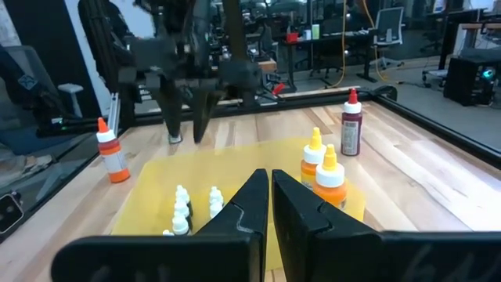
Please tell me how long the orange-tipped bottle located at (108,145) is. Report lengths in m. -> 0.119 meters.
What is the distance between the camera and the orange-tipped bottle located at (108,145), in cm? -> 44.0 centimeters.
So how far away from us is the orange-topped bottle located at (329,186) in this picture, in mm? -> 245 millimeters.
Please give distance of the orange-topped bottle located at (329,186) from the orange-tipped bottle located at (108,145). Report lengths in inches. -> 14.9 inches.
